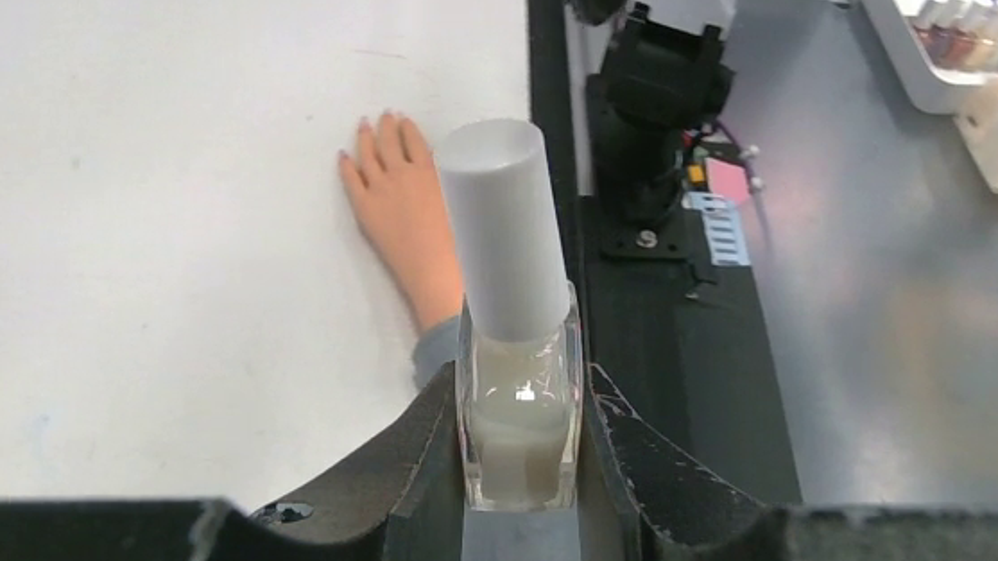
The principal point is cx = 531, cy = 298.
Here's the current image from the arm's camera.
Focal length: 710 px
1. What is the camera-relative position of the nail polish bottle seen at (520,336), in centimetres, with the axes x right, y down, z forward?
(-0.2, 0.6, 11.6)
